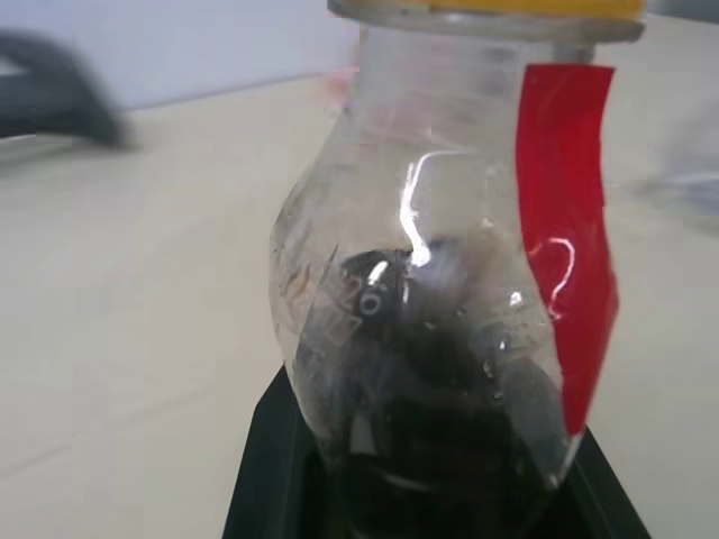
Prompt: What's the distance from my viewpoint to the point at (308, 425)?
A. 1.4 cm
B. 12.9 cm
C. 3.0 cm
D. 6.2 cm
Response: D. 6.2 cm

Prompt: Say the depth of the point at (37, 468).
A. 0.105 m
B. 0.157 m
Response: B. 0.157 m

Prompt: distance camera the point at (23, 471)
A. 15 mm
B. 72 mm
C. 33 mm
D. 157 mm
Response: D. 157 mm

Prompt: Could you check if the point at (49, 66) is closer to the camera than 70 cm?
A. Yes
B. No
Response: A. Yes

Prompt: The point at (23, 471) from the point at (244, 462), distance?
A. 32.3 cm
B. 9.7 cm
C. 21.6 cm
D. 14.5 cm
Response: D. 14.5 cm

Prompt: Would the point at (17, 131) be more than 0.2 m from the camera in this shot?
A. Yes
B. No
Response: A. Yes

